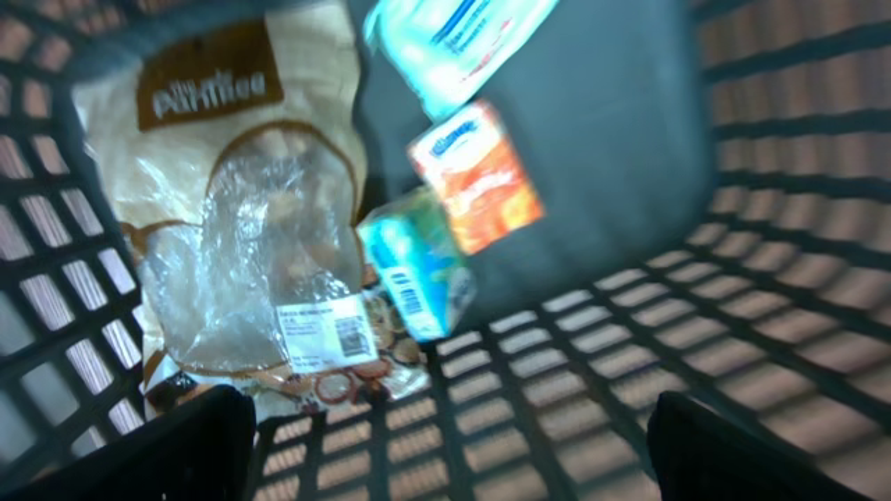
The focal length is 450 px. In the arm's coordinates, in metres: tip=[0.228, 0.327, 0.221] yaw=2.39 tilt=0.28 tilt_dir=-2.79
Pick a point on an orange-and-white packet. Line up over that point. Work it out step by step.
Orange-and-white packet: at (465, 159)
Spot straight below the gripper: (409, 258)
Gap right in the image ~ 0.033 m
Gap up in the image ~ 0.051 m
Image right, in the arm's axes = (cos(yaw), sin(yaw)) = (cos(2.39), sin(2.39)) = (-0.731, 0.683)
Image up, in the arm's axes = (-sin(yaw), cos(yaw)) = (-0.683, -0.731)
Move = gap right * image right + gap up * image up = 0.033 * (-0.731, 0.683) + 0.051 * (-0.683, -0.731) = (-0.059, -0.015) m
Goal = tip + move = (0.228, 0.327) + (-0.059, -0.015) = (0.169, 0.312) m
Distance to move = sqrt((-0.059)**2 + (-0.015)**2) = 0.061 m
Lined up already (within 0.02 m)? 0.061 >= 0.02, so no
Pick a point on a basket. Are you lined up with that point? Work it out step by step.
Basket: at (694, 280)
Spot straight below the gripper: (409, 258)
Gap right in the image ~ 0.161 m
Gap up in the image ~ -0.014 m
Image right, in the arm's axes = (cos(yaw), sin(yaw)) = (cos(2.39), sin(2.39)) = (-0.731, 0.683)
Image up, in the arm's axes = (-sin(yaw), cos(yaw)) = (-0.683, -0.731)
Move = gap right * image right + gap up * image up = 0.161 * (-0.731, 0.683) + (-0.014) * (-0.683, -0.731) = (-0.108, 0.120) m
Goal = tip + move = (0.228, 0.327) + (-0.108, 0.120) = (0.120, 0.447) m
Distance to move = sqrt((-0.108)**2 + 0.120**2) = 0.161 m
Lined up (within 0.02 m)? 0.161 >= 0.02, so no
